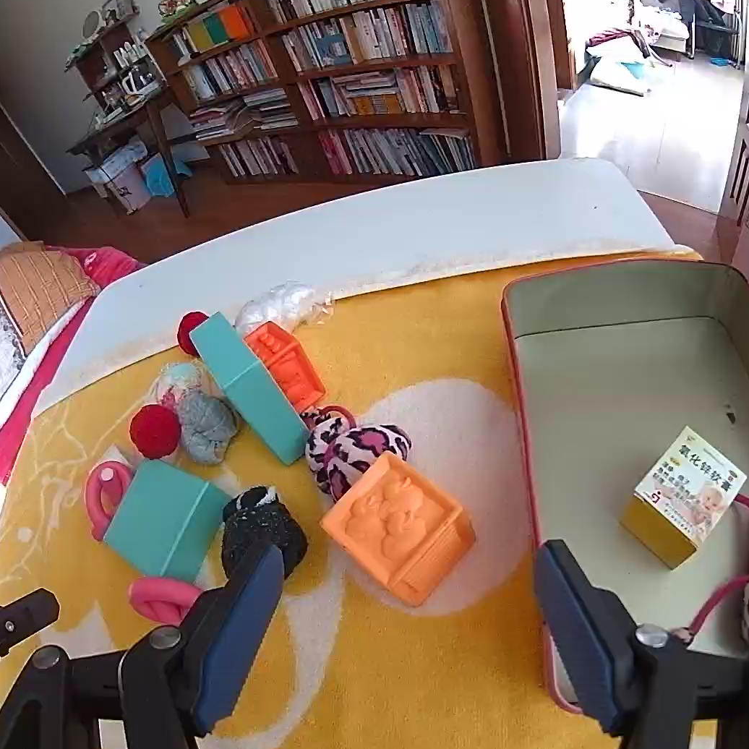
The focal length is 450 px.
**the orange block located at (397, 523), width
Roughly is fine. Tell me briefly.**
The orange block located at (397, 523) is approximately 7cm in width.

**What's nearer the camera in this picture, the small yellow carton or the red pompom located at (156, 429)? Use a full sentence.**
Between the small yellow carton and the red pompom located at (156, 429), the lens is nearest to the small yellow carton.

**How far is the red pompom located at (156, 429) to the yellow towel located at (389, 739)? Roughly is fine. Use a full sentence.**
The red pompom located at (156, 429) and the yellow towel located at (389, 739) are 26cm apart.

